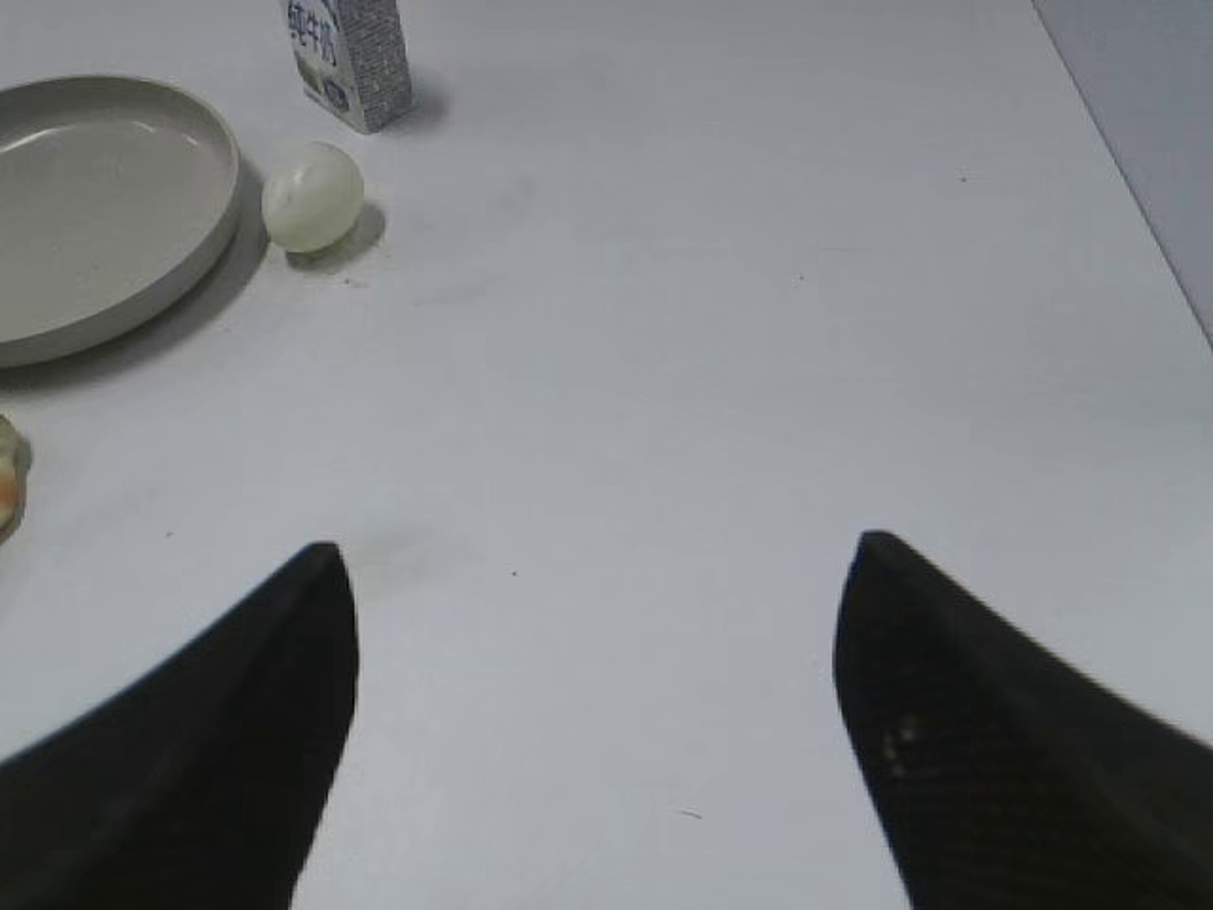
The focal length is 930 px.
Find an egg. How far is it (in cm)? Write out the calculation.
Pixel: (313, 200)
Edges: (314, 141), (314, 256)
Apparent span = 256 - 141 = 115 px
Actual span ≈ 5.8 cm
Depth = focal length * actual span / apparent span = 930 * 5.8 / 115 = 46.9 cm
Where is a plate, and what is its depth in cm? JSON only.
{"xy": [181, 266], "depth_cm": 44.4}
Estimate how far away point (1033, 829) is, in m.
0.075
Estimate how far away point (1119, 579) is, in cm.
36.6
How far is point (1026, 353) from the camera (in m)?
0.438
